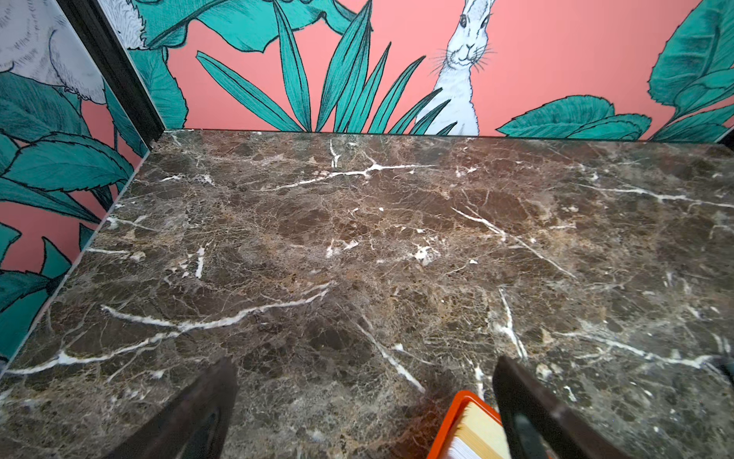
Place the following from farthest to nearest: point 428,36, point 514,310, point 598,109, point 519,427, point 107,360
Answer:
point 598,109, point 428,36, point 514,310, point 107,360, point 519,427

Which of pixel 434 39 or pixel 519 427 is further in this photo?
pixel 434 39

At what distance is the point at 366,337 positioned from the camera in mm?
272

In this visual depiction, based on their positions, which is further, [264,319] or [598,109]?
[598,109]

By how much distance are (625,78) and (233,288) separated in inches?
28.90

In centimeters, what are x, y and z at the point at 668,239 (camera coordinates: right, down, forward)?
(43.8, 1.3, 38.9)

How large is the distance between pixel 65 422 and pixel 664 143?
976 millimetres

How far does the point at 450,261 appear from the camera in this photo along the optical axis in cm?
33.4

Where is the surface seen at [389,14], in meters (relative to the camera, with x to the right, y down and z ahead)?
(0.034, -0.299, 0.381)

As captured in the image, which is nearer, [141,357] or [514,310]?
[141,357]

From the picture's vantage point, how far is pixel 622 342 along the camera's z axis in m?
0.293

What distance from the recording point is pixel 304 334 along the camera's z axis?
26.8 cm

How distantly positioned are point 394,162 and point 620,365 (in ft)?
1.172

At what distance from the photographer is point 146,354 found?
0.802 ft

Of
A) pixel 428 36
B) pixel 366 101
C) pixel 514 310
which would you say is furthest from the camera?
pixel 366 101

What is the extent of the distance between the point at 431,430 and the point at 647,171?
58.1 centimetres

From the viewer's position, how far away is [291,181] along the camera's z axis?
0.393 m

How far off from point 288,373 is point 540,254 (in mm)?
335

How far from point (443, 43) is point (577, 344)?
427 mm

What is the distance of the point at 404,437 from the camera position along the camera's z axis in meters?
0.228

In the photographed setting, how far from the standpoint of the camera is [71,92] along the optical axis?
0.329 m

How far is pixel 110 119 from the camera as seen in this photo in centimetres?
38.9

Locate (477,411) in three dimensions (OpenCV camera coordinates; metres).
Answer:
(0.086, 0.133, 0.211)
